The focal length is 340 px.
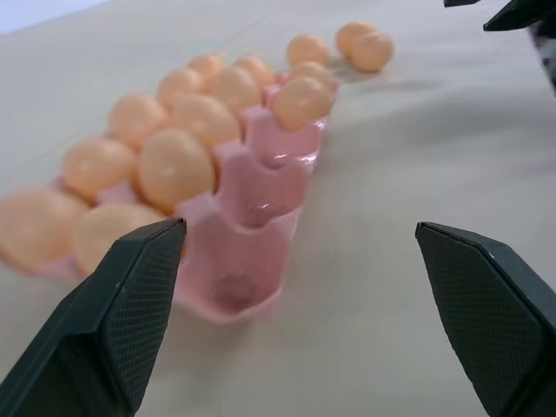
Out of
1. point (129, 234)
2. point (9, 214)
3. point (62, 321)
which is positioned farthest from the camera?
point (9, 214)

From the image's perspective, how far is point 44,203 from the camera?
12.5 cm

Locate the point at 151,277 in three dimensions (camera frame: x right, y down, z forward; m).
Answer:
(-0.028, 0.015, 0.075)

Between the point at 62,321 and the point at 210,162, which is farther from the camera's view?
the point at 210,162

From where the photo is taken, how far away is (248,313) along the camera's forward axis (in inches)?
3.99

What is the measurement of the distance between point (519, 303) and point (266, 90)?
7.48 inches

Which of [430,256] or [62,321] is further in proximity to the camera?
[430,256]

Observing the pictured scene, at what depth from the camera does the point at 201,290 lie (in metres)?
0.120

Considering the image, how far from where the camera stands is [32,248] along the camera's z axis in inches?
4.75

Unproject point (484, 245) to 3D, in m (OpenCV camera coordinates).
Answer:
(0.045, 0.008, 0.074)

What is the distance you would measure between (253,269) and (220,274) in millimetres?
13

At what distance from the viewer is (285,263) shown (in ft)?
0.413

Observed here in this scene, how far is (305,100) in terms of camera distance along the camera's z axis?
0.640ft

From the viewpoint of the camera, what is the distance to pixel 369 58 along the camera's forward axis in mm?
305

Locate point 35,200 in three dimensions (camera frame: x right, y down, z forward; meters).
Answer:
(-0.090, -0.004, 0.125)

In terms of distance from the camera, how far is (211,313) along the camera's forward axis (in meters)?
0.109

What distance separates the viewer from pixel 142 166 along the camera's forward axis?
0.471ft

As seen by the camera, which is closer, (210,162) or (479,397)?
(479,397)

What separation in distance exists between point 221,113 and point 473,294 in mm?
139

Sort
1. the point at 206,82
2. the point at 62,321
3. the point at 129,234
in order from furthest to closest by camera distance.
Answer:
the point at 206,82, the point at 129,234, the point at 62,321

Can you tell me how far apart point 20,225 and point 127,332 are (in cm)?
8.6

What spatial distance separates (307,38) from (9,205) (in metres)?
0.250
